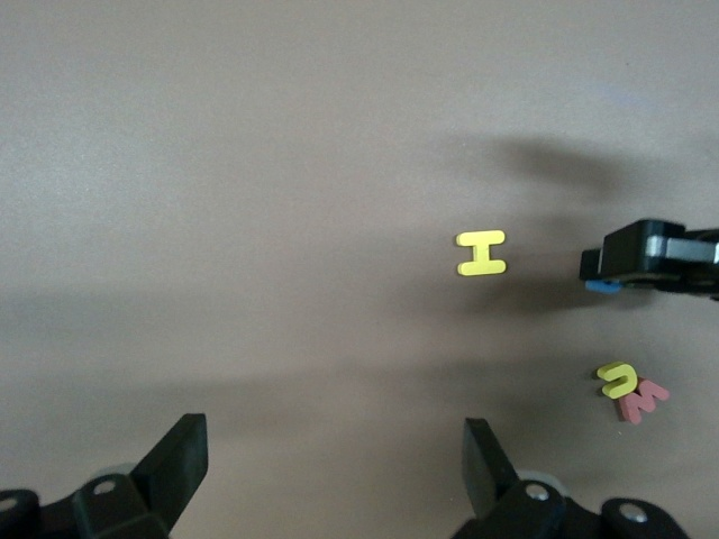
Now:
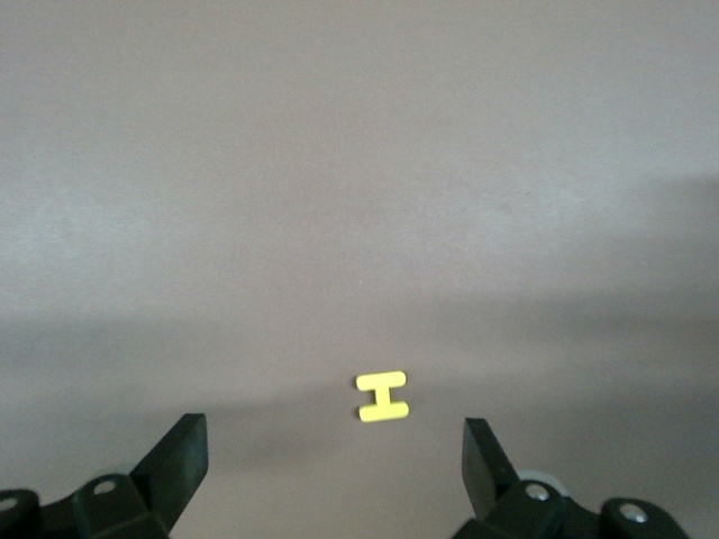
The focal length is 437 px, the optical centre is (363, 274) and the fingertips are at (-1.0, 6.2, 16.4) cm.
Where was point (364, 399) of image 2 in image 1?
[464, 254]
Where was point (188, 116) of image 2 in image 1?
out of view
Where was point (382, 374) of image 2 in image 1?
[482, 232]
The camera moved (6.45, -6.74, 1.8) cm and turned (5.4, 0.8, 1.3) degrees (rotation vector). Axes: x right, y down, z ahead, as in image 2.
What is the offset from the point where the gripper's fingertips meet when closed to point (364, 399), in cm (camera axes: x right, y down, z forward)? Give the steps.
Same point in image 1: (464, 254)
Lens distortion: small
Corrected for the turn = (464, 254) rotated by (-5.4, -0.8, -1.3) degrees = (458, 293)
Parallax in y = 293 - 399 = -106 px
Pixels from centre = 293 - 274 = 19 px
Depth = (focal length * move down - pixels from centre * move ahead) / parallax = (437 * (-6.74) - 19 * 1.8) / (-106) = (-2945.38 - 34.2) / (-106) = -2979.58 / (-106) = 28.1 cm
Right of the camera = (x - centre x) * depth / focal length = (364 - 363) * 28.1 / 437 = 0.1 cm
Down from the camera = (y - centre y) * depth / focal length = (399 - 274) * 28.1 / 437 = 8.0 cm
From the fingertips = (right, down, depth) - fingertips = (0.1, 8.0, 28.1) - (-1.0, 6.2, 16.4) = (1.1, 1.8, 11.7) cm
Between the fingers? no
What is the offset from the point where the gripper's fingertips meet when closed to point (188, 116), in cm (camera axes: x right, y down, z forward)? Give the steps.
Same point in image 1: out of view, so can't triangulate
Depth by eye ~ 27.3 cm
Right of the camera = (x - centre x) * depth / focal length = (188 - 363) * 27.3 / 437 = -10.9 cm
Down from the camera = (y - centre y) * depth / focal length = (116 - 274) * 27.3 / 437 = -9.9 cm
From the fingertips = (right, down, depth) - fingertips = (-10.9, -9.9, 27.3) - (-1.0, 6.2, 16.4) = (-9.9, -16.1, 10.9) cm
Between the fingers? no
